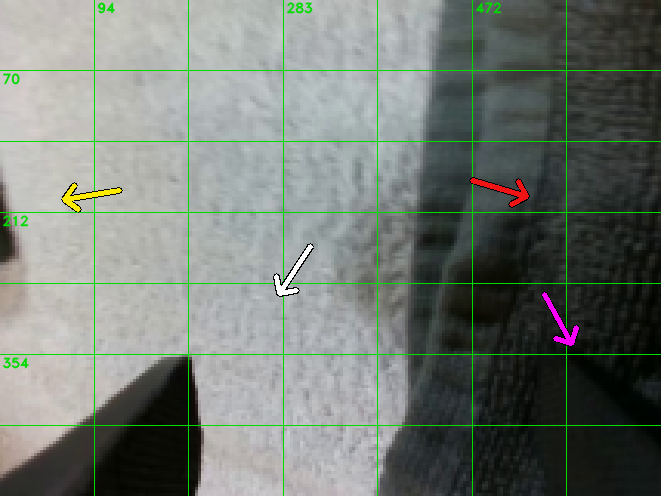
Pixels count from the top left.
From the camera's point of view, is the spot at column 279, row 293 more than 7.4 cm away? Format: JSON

{"value": true}

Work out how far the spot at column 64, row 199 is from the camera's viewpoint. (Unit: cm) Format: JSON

{"value_cm": 24.3}

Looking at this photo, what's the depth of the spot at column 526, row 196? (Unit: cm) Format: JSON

{"value_cm": 11.3}

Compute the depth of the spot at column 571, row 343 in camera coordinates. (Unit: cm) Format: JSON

{"value_cm": 11.5}

